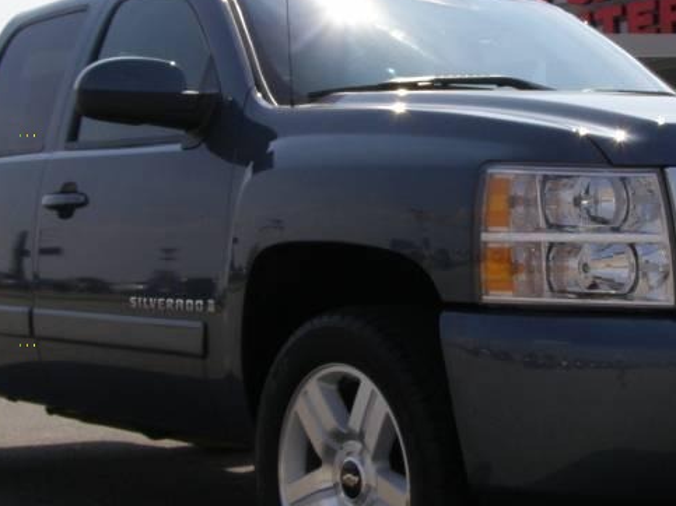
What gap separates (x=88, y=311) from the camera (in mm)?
4965

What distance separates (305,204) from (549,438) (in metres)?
1.00

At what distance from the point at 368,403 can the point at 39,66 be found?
2.67 metres

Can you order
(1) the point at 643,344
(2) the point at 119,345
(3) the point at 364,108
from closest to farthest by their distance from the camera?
(1) the point at 643,344 → (3) the point at 364,108 → (2) the point at 119,345

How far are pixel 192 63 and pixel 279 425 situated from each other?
136cm

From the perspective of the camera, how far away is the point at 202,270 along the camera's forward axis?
4.42 metres

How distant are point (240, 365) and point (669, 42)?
50.2 feet

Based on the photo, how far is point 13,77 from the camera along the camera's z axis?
20.0ft

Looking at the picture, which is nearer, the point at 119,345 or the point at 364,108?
the point at 364,108

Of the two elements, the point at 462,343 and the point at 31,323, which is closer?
the point at 462,343

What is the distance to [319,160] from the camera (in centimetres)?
400

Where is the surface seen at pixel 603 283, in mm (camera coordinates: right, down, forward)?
(573, 66, 3350)

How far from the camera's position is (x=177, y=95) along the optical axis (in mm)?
4422

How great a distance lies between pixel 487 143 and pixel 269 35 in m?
1.31

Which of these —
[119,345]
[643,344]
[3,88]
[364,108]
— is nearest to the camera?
[643,344]

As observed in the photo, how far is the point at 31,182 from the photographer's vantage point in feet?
17.7

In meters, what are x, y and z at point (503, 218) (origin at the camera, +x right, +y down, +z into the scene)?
(0.36, -0.08, 3.43)

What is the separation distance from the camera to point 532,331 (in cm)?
333

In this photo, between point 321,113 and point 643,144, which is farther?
point 321,113

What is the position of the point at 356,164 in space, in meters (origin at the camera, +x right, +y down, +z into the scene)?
(0.04, -0.22, 3.86)

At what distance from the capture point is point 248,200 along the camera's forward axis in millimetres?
4231

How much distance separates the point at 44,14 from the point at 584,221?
10.6ft

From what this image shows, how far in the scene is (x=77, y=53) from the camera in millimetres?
5543
